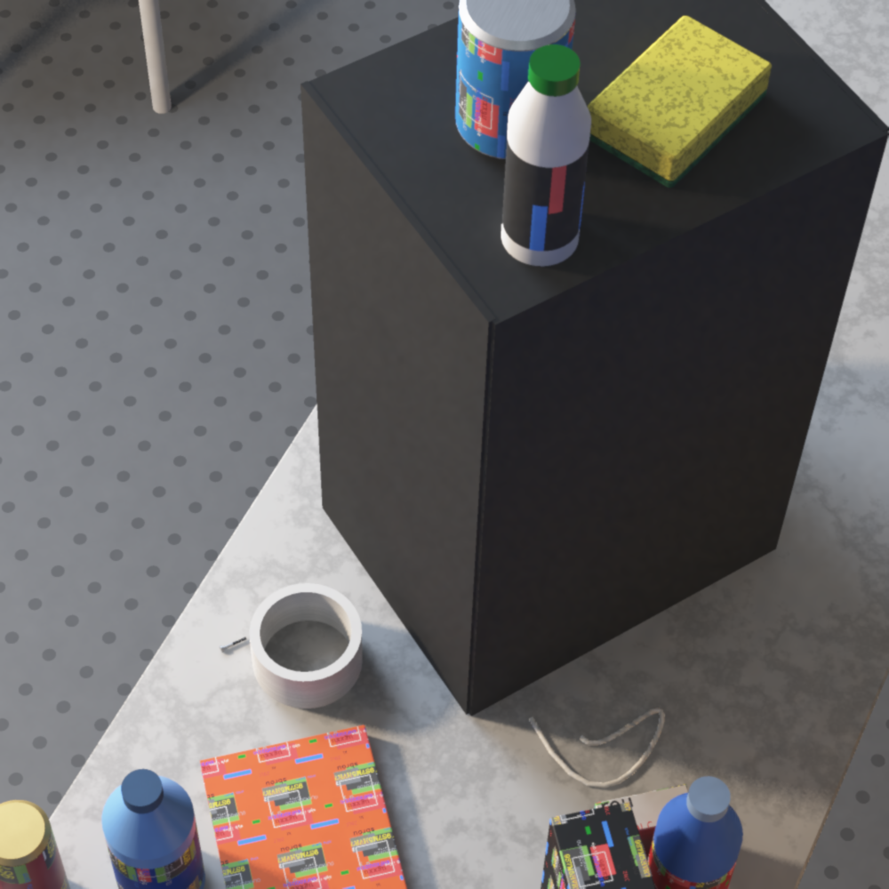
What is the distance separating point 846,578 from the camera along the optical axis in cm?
190.6

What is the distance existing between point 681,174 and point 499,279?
14.9cm

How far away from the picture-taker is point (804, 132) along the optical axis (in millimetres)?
1479

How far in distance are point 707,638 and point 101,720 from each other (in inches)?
43.31

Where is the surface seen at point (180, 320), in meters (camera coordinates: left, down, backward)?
(0.372, -0.175, -3.094)

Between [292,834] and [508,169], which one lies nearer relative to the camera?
[508,169]

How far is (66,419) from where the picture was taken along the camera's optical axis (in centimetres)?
299.5

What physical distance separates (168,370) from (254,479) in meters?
0.222

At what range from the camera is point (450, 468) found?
1.577 meters

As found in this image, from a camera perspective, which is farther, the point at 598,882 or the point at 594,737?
the point at 594,737

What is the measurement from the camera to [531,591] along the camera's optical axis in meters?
1.706

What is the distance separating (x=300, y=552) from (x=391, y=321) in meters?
0.415

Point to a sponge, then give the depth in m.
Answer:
(677,100), 1.452 m

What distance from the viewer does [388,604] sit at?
1882 millimetres

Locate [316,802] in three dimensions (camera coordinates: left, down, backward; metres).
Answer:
(0.102, 0.287, -1.757)

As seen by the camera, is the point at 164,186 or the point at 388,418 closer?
the point at 388,418

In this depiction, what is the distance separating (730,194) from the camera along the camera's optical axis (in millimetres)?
1447

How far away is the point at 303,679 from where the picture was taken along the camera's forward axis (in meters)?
1.786
